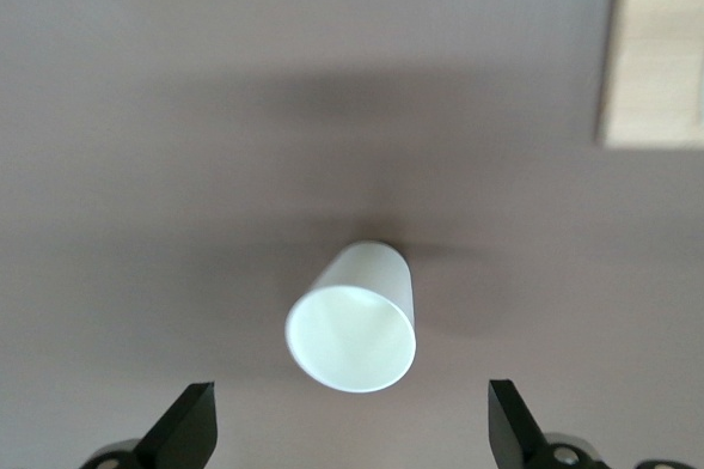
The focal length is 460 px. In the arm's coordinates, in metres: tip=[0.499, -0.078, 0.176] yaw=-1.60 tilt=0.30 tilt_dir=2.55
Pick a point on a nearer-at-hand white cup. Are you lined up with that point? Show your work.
Nearer-at-hand white cup: at (344, 322)
Where the gripper would land: (404, 217)
Error right in the picture ≈ -0.033 m
Error up in the picture ≈ -0.057 m
Picture right, in the arm's axes = (cos(yaw), sin(yaw)) = (cos(-1.60), sin(-1.60)) = (-0.029, -1.000)
Picture up, in the arm's axes = (-sin(yaw), cos(yaw)) = (1.000, -0.029)
Move = error right × picture right + error up × picture up = -0.033 × (-0.029, -1.000) + (-0.057) × (1.000, -0.029) = (-0.056, 0.035) m
Goal = tip + move = (0.499, -0.078) + (-0.056, 0.035) = (0.443, -0.043) m
Distance to move = √((-0.056)² + 0.035²) = 0.066 m
Lined up (within 0.02 m)? 0.066 ≥ 0.02, so no
